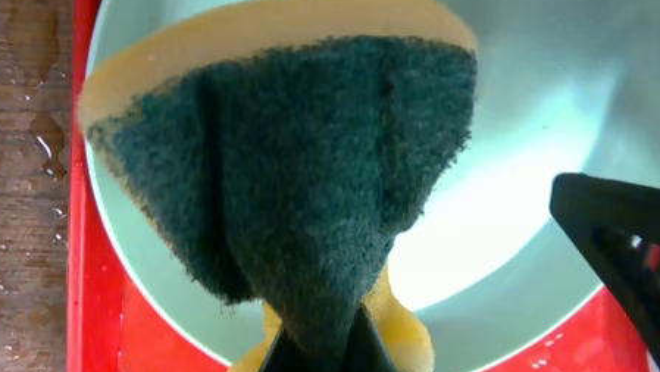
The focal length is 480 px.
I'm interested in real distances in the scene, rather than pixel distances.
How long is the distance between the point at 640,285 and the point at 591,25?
8.8cm

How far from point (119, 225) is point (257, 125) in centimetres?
8.4

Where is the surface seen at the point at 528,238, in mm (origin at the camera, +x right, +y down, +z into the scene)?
(78, 21, 187)

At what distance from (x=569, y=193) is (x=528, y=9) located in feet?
0.204

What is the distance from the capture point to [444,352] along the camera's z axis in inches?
7.27

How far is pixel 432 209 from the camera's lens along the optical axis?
17.3cm

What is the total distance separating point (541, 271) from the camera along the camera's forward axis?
186 millimetres

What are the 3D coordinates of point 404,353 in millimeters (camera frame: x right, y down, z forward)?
(17, 37, 108)

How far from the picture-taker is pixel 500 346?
0.183 m

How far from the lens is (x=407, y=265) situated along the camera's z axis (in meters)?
0.180

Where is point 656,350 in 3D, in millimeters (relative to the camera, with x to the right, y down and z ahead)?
(80, 40, 118)

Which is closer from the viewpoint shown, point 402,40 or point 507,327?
point 402,40

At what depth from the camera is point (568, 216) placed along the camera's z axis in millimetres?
139

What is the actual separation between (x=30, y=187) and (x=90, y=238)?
0.085ft

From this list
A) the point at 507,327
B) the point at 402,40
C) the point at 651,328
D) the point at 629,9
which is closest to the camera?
the point at 402,40

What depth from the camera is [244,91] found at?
6.2 centimetres

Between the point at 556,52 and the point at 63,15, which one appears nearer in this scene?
the point at 63,15

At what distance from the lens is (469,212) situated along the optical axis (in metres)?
0.177

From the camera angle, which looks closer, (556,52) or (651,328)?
(651,328)

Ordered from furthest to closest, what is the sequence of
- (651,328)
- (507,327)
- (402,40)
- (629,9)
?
(507,327)
(629,9)
(651,328)
(402,40)

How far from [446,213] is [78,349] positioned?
0.420ft

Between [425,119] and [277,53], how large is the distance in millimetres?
23

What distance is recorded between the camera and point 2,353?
16.0 cm
